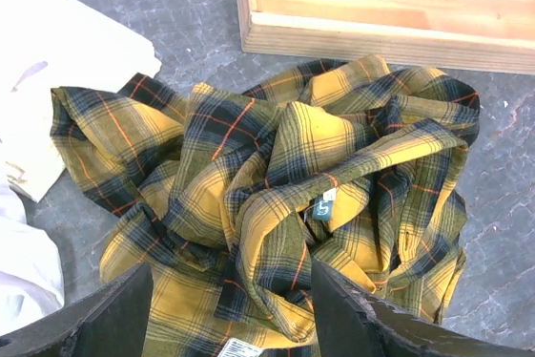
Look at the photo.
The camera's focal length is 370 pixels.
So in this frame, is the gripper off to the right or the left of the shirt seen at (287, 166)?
left
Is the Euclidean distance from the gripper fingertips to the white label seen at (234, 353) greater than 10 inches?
no
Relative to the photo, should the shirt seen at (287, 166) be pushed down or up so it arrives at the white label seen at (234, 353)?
down
